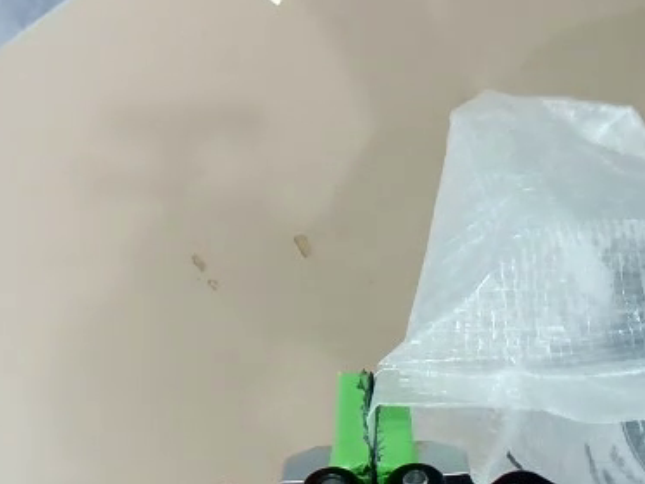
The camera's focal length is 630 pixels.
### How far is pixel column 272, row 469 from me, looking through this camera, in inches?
14.2 inches

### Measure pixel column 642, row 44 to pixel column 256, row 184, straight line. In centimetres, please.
23.2 centimetres

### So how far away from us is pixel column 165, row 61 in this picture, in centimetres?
32.8 centimetres

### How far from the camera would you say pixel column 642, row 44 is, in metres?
0.312 metres

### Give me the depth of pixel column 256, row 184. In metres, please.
0.336 metres

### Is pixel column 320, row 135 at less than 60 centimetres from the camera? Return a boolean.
true

